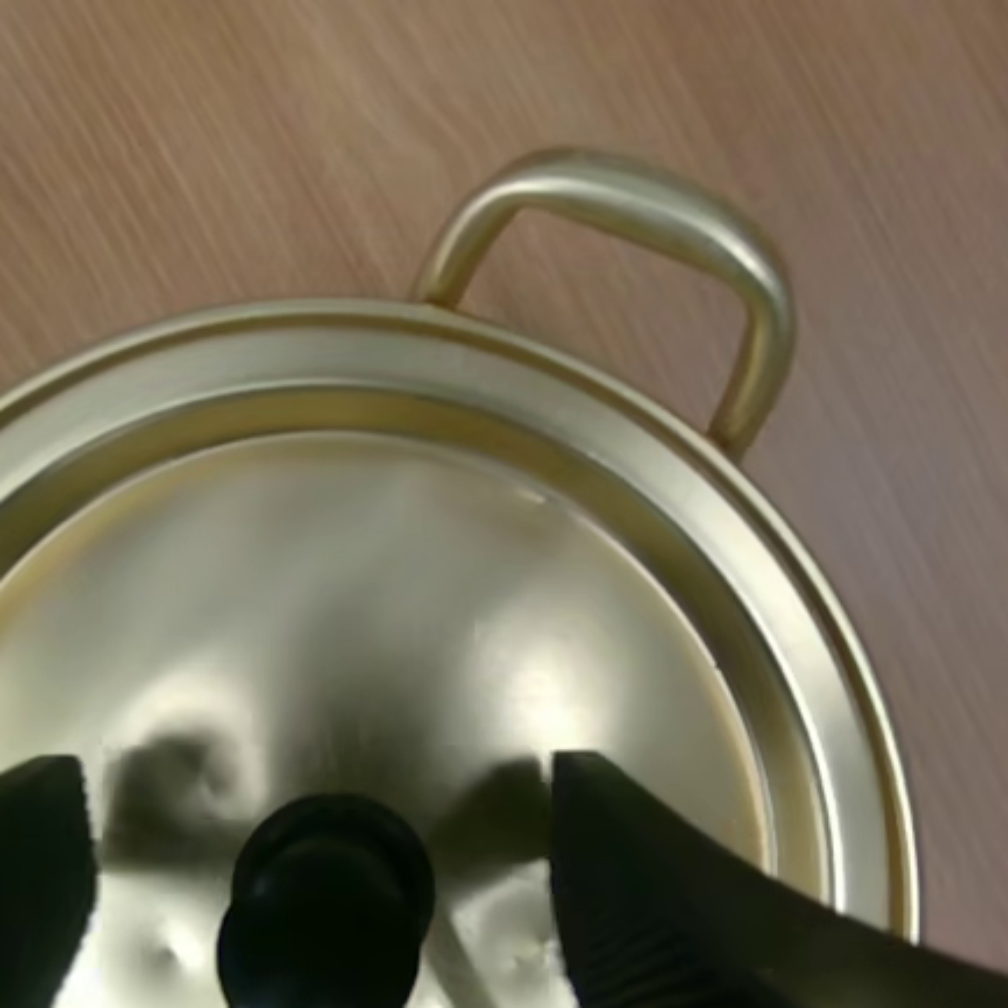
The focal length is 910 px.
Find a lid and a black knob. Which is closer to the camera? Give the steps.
Lid: pixel (355, 583), depth ≈ 14.0 cm
Black knob: pixel (329, 920), depth ≈ 10.6 cm
Depths: 10.6 < 14.0
Closer to the camera: black knob
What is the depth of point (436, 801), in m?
0.135
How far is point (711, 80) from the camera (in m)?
0.212
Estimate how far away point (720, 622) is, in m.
0.136
